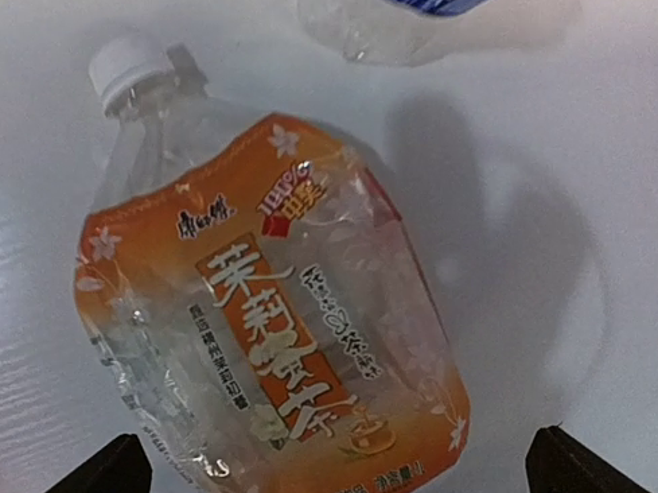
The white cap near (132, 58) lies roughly 0.14 m from the fingertips.
